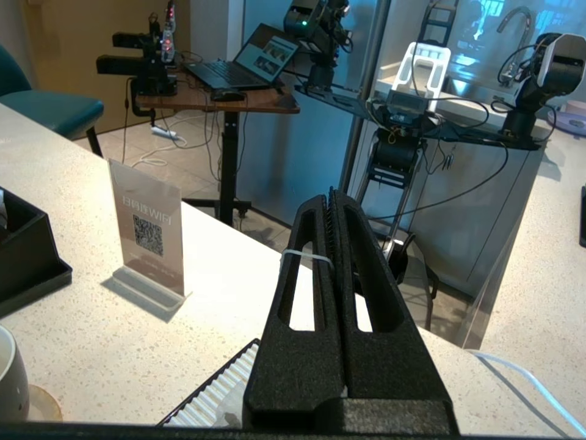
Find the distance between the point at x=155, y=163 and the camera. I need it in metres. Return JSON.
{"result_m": 2.33}
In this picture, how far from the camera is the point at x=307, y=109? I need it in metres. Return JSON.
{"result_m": 1.55}
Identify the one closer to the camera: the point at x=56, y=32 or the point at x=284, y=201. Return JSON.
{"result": "point at x=284, y=201"}
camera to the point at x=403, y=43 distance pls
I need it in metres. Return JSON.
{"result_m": 1.47}
